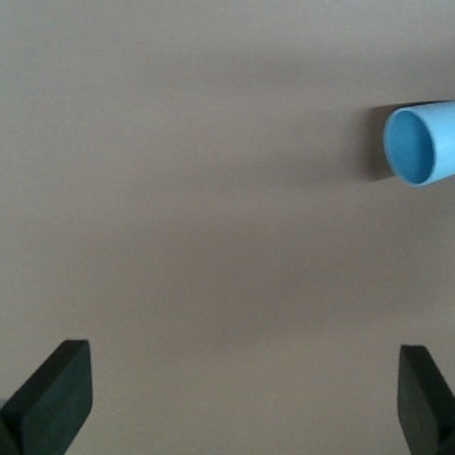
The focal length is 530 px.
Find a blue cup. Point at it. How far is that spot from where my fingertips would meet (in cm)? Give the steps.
Where the fingertips would meet: pixel (245, 373), depth ≈ 16.4 cm
Blue cup: pixel (434, 139), depth ≈ 47.2 cm
Ahead = object depth − fingertip depth = 47.2 − 16.4 = 30.8 cm
Right of the fingertips ≈ 15.1 cm
Down from the fingertips ≈ -9.5 cm
Total distance = √(ahead² + right² + down²) = √(30.8² + 15.1² + (-9.5)²) = 35.6 cm
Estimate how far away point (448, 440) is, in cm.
10.6
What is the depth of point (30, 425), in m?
0.12
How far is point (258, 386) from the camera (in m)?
0.57
